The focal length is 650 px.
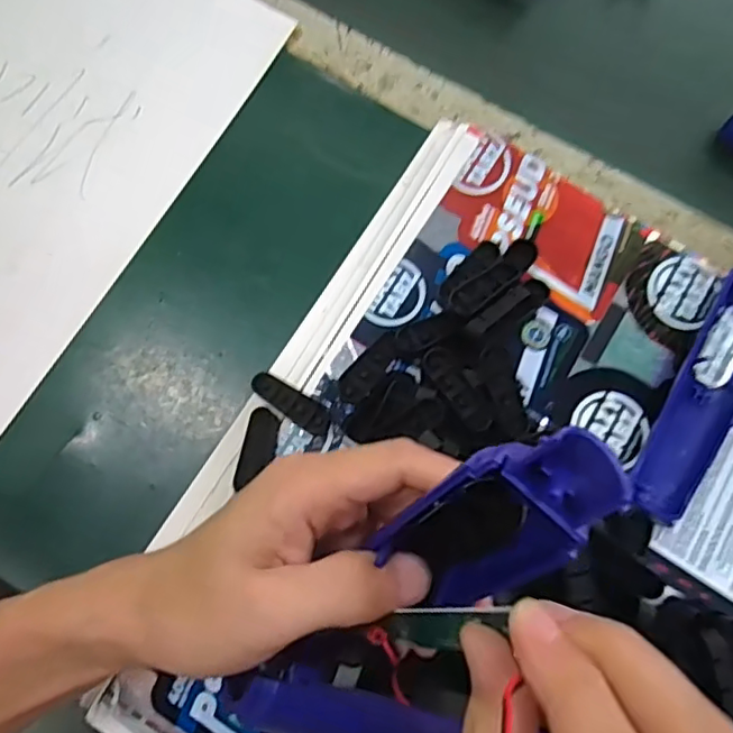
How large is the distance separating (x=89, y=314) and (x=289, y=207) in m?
0.13

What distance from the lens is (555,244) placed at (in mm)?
387

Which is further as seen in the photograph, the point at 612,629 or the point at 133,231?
the point at 133,231

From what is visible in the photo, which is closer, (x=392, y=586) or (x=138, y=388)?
(x=392, y=586)

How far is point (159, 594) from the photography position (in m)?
0.23

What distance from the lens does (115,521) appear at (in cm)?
34.9

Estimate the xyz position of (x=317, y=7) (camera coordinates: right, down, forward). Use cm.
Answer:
(-3.4, -24.4, 41.8)

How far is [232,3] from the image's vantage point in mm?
409

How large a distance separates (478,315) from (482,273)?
30 millimetres

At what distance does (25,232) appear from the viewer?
1.226 ft

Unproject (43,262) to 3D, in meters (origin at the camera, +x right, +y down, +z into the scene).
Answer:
(-0.190, -0.063, 0.372)

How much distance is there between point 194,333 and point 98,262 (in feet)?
0.24

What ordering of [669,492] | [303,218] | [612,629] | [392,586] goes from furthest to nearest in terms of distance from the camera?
[303,218] → [669,492] → [392,586] → [612,629]

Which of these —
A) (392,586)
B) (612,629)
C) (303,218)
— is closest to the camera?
(612,629)

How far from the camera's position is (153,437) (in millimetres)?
360

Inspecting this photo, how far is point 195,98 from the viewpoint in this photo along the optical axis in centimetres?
39.6

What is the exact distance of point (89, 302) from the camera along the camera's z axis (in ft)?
1.22

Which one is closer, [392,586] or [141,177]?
[392,586]

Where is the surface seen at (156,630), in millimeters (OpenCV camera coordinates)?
(-73, 89, 232)

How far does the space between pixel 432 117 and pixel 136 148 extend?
0.19m

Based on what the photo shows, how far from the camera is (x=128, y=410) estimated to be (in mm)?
362

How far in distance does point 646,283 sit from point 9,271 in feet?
1.22

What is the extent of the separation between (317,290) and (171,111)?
15.0cm
